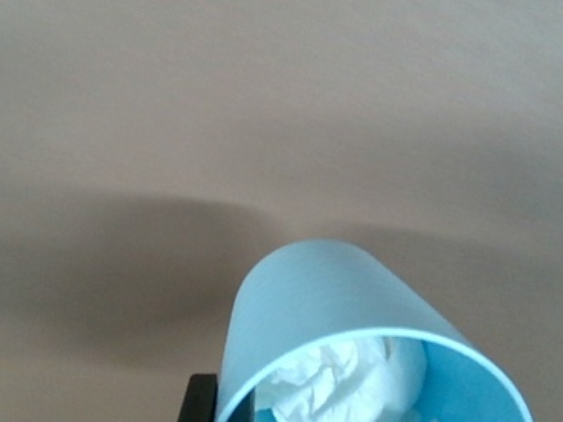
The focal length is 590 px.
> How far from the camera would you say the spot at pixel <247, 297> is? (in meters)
0.18 meters
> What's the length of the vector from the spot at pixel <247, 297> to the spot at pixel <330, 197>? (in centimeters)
9 centimeters
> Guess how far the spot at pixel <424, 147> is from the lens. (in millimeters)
254 millimeters
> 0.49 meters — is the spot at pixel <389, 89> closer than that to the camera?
Yes
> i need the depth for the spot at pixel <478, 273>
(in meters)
0.28 meters
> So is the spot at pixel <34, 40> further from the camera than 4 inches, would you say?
Yes
